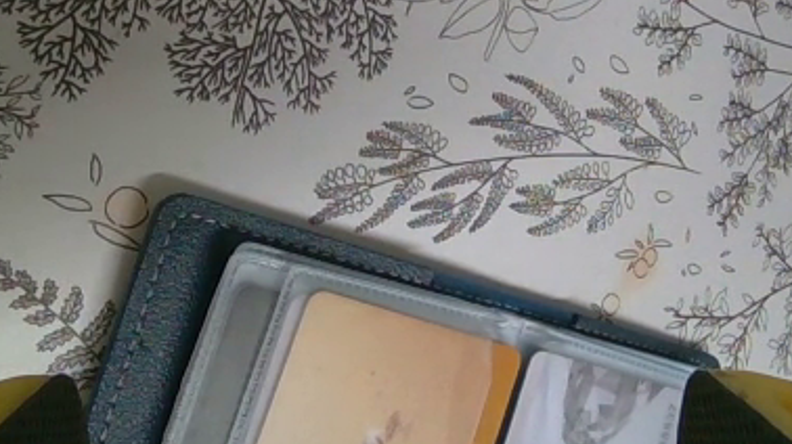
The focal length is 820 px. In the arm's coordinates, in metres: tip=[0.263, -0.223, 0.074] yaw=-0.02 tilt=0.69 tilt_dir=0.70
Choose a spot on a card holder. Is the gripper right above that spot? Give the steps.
Card holder: pixel (198, 235)
Going straight down, the gripper lands at: (220, 313)
Offset right in the image ≈ -0.002 m
Offset up in the image ≈ 0.013 m
Image right, in the arm's axes = (cos(yaw), sin(yaw)) = (cos(-0.02), sin(-0.02)) = (1.000, -0.020)
Image up, in the arm's axes = (-sin(yaw), cos(yaw)) = (0.020, 1.000)
Move = offset right * image right + offset up * image up = -0.002 * (1.000, -0.020) + 0.013 * (0.020, 1.000) = (-0.002, 0.013) m
Goal = tip + move = (0.263, -0.223) + (-0.002, 0.013) = (0.261, -0.210) m
Length of the move = sqrt((-0.002)^2 + 0.013^2) = 0.013 m
Lined up (within 0.02 m)? 0.013 < 0.02, so yes
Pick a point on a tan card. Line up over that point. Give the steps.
Tan card: pixel (384, 419)
Going straight down, the gripper lands at: (220, 313)
Offset right in the image ≈ 0.031 m
Offset up in the image ≈ -0.024 m
Image right, in the arm's axes = (cos(yaw), sin(yaw)) = (cos(-0.02), sin(-0.02)) = (1.000, -0.020)
Image up, in the arm's axes = (-sin(yaw), cos(yaw)) = (0.020, 1.000)
Move = offset right * image right + offset up * image up = 0.031 * (1.000, -0.020) + (-0.024) * (0.020, 1.000) = (0.031, -0.025) m
Goal = tip + move = (0.263, -0.223) + (0.031, -0.025) = (0.294, -0.248) m
Length of the move = sqrt(0.031^2 + (-0.025)^2) = 0.040 m
Lined up to begin with (within 0.02 m)? 0.040 >= 0.02, so no
